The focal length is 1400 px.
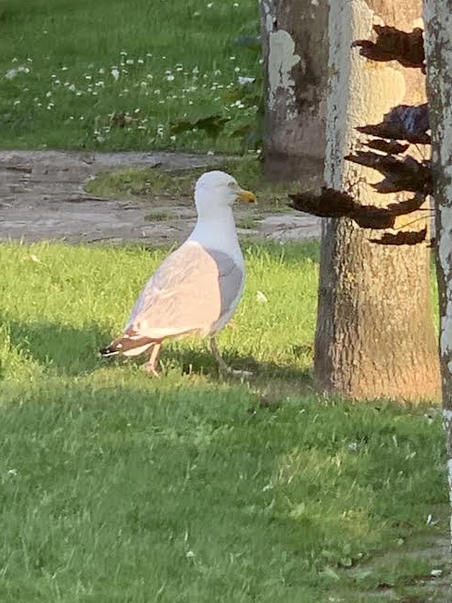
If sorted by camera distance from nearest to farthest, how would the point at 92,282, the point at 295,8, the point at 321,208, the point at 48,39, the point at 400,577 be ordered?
the point at 321,208 < the point at 400,577 < the point at 92,282 < the point at 295,8 < the point at 48,39

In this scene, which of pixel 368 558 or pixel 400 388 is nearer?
pixel 368 558

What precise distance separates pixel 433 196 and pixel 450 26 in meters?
0.38

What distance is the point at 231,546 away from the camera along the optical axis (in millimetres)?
3991

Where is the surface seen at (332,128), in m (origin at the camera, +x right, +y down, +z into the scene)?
(0.42, -0.69, 5.55)

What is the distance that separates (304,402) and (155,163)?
7.86 meters

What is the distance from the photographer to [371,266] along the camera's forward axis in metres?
5.56

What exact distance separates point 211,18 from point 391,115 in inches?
680

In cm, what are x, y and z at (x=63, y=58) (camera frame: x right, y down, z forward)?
(-212, -317, 1826)

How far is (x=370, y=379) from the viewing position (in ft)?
18.7

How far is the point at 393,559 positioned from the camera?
4.02 meters

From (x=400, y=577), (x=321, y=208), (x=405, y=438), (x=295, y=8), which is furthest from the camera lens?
(x=295, y=8)

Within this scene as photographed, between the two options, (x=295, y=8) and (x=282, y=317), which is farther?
(x=295, y=8)

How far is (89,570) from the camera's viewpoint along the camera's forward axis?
12.4 feet

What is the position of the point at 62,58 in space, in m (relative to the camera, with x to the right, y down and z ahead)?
(-2.14, -3.17, 18.26)

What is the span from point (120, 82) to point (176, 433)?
40.6 ft

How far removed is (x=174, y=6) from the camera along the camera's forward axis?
2046 cm

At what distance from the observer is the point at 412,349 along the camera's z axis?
563 cm

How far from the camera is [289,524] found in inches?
166

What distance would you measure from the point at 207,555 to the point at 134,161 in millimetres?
9595

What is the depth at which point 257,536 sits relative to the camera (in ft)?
13.4

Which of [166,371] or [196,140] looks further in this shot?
[196,140]

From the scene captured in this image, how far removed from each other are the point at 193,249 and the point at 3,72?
11834mm
